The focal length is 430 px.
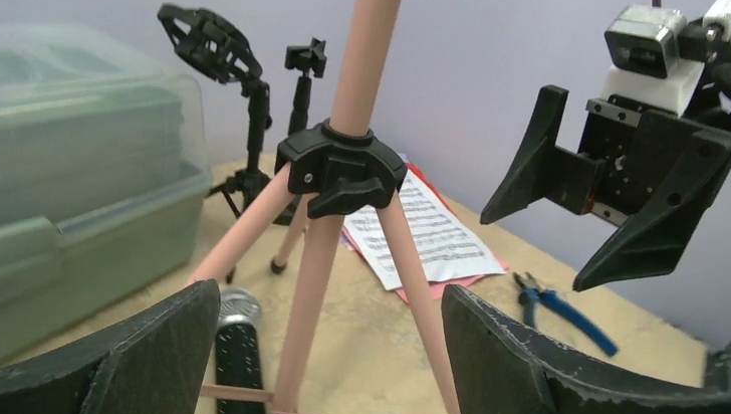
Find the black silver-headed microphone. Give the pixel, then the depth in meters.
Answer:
(241, 380), 0.341 meters

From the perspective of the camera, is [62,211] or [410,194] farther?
[410,194]

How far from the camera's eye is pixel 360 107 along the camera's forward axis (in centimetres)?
19.8

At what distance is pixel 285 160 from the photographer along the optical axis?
0.201 m

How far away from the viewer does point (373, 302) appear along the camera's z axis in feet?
1.686

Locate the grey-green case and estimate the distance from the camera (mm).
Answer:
(20, 209), 299 mm

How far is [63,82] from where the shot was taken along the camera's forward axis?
32.0 cm

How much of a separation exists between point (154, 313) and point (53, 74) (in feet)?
1.034

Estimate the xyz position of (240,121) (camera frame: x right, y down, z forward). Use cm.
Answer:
(-20.5, -14.0, 70.6)

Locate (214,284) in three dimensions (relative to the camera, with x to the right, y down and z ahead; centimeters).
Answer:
(-5.0, 2.6, 14.0)

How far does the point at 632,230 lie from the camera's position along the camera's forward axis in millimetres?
286

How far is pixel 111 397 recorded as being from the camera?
0.077 meters

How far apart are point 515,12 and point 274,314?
60.1 cm

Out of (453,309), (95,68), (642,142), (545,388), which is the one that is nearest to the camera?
(545,388)

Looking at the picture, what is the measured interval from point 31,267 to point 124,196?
94 millimetres

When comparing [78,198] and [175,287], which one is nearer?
[78,198]

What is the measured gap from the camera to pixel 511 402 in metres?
0.083

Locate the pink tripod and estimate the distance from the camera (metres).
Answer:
(361, 78), 0.192 metres

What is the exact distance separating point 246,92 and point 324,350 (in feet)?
0.934

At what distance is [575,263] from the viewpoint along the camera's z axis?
734 millimetres
